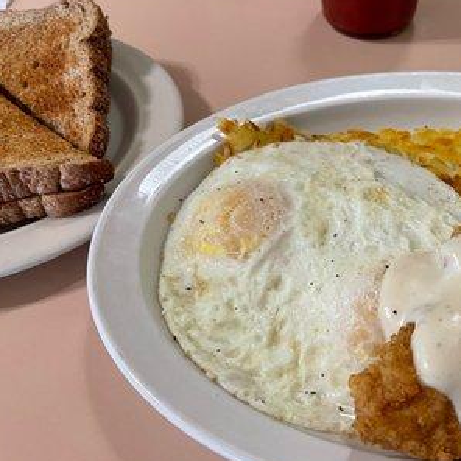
Camera distance of the fried egg located at [296, 268]?
Answer:
Around 0.522 m
Which is at a greater distance from the camera, the point at [458, 391] or the point at [192, 66]?
Answer:
The point at [192, 66]
What depth would a depth sensor at the camera report for the point at [256, 329]?
Answer:
Around 0.512 m
